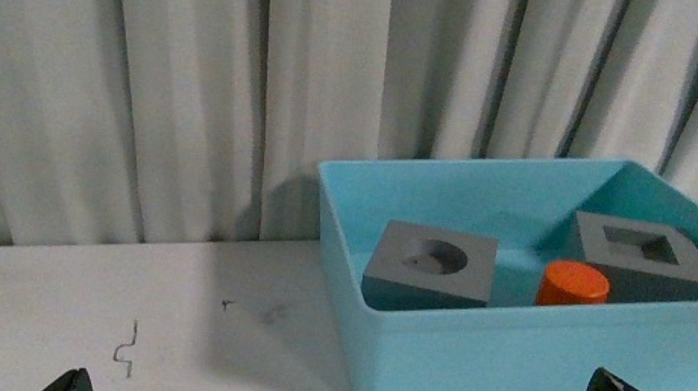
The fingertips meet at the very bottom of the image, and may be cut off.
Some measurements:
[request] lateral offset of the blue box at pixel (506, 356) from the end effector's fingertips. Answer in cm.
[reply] right: 14.6 centimetres
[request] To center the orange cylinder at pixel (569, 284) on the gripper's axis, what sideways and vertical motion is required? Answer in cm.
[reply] right: 20.3 centimetres; down: 16.6 centimetres
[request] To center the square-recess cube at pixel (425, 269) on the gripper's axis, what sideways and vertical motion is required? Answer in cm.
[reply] right: 11.0 centimetres; down: 17.8 centimetres
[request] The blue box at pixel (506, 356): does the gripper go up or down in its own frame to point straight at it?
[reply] down
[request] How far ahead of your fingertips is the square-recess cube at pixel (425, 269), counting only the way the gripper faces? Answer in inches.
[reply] approx. 12.5 inches
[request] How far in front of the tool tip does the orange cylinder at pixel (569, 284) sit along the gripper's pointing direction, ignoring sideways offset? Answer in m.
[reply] approx. 0.280 metres
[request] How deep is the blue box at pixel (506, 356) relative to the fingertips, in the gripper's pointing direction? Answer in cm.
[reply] approx. 23.1 centimetres
